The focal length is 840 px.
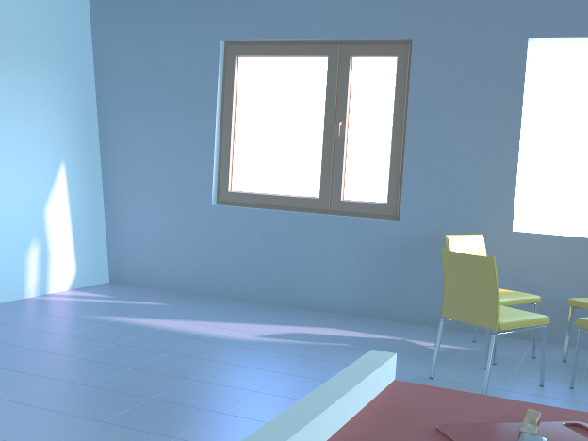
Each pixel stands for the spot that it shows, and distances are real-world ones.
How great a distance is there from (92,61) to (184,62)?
0.85 metres

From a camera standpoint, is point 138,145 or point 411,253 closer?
point 411,253

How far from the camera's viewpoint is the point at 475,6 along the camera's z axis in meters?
5.65

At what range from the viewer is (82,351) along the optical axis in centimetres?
456

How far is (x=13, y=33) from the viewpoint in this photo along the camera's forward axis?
586cm

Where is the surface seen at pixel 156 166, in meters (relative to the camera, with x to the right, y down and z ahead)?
(-1.09, -0.43, 6.60)

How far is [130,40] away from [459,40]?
2.60 m

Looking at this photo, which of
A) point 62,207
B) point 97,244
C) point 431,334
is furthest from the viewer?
point 97,244

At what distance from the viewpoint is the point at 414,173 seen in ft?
19.2

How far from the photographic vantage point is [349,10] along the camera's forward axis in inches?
235

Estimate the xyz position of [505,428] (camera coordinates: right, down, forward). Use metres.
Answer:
(0.33, 0.33, 1.34)

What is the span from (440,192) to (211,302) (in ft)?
6.12

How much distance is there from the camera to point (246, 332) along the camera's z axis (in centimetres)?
532

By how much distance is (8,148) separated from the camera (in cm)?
574

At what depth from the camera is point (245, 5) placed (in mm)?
6246

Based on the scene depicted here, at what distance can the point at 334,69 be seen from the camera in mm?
6080

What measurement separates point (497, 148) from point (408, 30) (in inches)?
39.8

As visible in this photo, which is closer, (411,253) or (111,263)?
(411,253)

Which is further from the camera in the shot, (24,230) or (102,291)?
(102,291)

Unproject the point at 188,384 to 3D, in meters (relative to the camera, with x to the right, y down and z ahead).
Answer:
(-0.51, 0.80, 4.07)

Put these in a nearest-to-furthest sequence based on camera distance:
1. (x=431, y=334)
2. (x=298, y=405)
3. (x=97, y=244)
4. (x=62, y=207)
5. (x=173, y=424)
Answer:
(x=298, y=405)
(x=173, y=424)
(x=431, y=334)
(x=62, y=207)
(x=97, y=244)

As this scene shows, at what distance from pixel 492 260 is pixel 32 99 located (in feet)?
11.8

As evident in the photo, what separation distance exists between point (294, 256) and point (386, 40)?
1688mm
